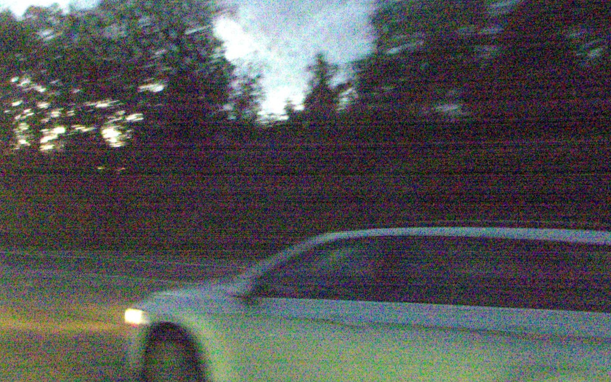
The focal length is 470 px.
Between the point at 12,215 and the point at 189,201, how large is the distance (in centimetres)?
1794

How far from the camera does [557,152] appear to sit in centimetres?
1906

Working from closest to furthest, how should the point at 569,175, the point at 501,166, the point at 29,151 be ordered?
1. the point at 569,175
2. the point at 501,166
3. the point at 29,151

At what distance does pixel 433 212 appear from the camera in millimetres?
20204

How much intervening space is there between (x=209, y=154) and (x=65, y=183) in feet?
56.2

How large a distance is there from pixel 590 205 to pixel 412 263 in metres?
17.9

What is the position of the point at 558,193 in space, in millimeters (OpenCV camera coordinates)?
(9381, 111, 18459)

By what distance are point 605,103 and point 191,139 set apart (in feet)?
102

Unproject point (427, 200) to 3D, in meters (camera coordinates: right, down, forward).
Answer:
(5.16, 0.40, 20.60)

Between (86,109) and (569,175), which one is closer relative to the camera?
(569,175)

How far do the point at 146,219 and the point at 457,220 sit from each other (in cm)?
1777

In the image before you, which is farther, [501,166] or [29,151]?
[29,151]

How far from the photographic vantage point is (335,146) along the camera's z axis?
35309mm

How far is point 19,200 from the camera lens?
36.0 m

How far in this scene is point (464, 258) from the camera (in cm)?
284

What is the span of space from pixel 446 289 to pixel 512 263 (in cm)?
163

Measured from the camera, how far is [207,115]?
41924 mm

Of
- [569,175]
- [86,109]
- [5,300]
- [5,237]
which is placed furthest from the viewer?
[86,109]

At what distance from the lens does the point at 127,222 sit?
90.5 feet

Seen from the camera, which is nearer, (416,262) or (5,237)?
(416,262)

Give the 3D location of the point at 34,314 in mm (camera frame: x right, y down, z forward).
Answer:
(-4224, 1858, 6877)

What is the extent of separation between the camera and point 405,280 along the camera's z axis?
9.41 ft

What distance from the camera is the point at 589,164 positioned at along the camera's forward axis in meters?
19.0
